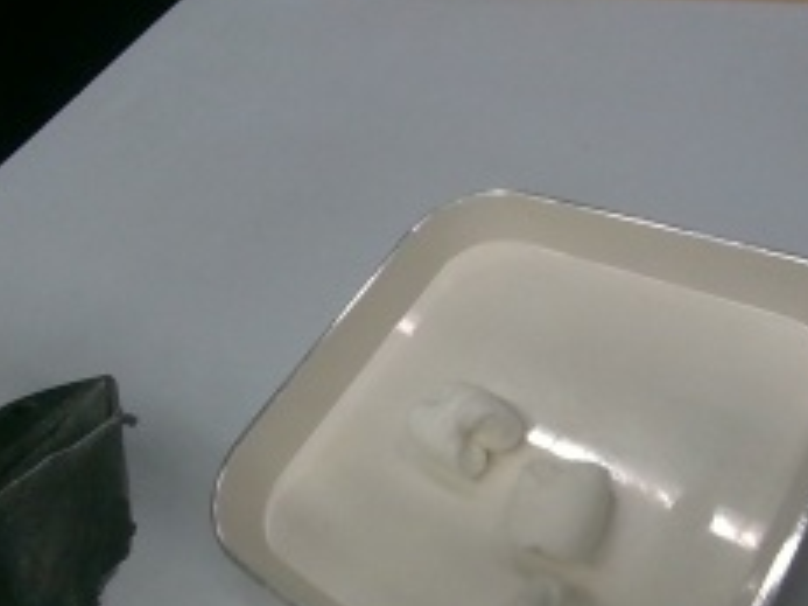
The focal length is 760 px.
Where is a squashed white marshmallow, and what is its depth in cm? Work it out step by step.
Position in the image: (466, 425)
Edge pixels: (427, 457), (498, 400)
Span in pixels = sqrt((498 - 427)**2 + (457 - 400)**2) = 91 px
Real span ~ 2.7 cm
Depth = focal length * real span / span in pixels = 760 * 2.7 / 91 = 22.5 cm
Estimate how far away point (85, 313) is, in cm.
34.1
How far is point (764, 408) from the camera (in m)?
0.203
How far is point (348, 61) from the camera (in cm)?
39.2
